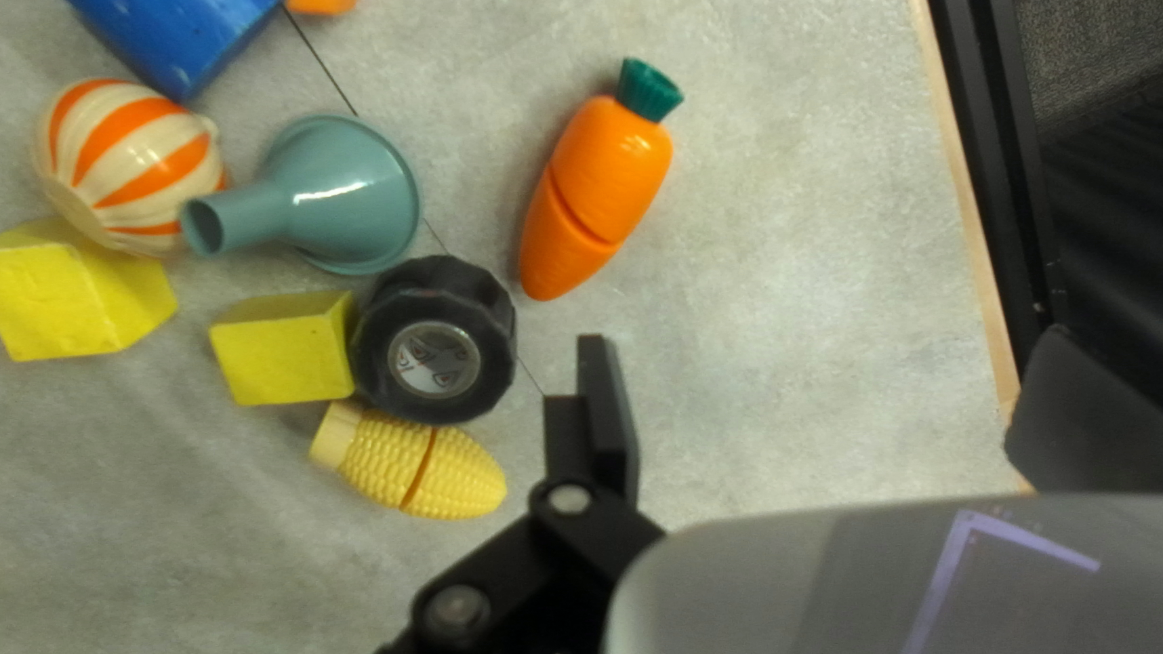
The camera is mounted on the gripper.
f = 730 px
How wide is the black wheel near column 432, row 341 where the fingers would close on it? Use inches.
About 2.1 in across.
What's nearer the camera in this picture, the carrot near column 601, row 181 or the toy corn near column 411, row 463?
The carrot is nearer the lens.
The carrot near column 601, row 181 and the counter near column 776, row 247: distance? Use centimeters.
The distance is about 8.2 cm.
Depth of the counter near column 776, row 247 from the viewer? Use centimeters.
26.1 cm, roughly.
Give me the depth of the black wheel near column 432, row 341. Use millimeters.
It's 244 mm away.
